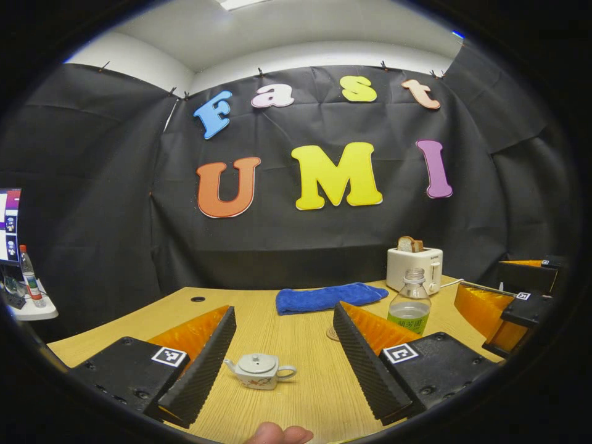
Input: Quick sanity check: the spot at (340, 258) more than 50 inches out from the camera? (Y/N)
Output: N.
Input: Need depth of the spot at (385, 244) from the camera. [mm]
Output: 699 millimeters.
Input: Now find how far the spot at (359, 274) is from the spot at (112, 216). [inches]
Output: 43.4 inches.
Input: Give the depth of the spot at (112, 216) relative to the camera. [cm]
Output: 59.2 centimeters.
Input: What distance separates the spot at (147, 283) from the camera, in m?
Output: 0.709 meters.
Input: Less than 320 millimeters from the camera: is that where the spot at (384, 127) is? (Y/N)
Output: N.
